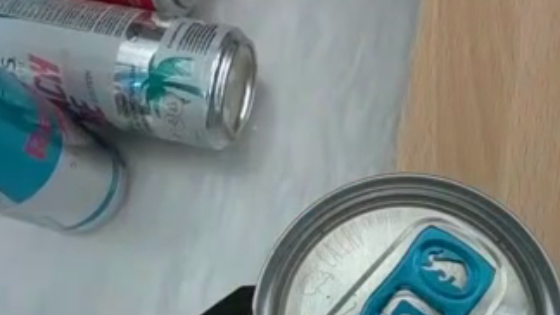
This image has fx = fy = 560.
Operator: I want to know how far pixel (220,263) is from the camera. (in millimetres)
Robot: 281
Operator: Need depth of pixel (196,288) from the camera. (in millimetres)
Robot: 279
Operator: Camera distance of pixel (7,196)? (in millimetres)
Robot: 223
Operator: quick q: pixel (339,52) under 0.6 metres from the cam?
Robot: yes
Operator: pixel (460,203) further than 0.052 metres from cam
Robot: yes
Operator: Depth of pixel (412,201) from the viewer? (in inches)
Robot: 3.6
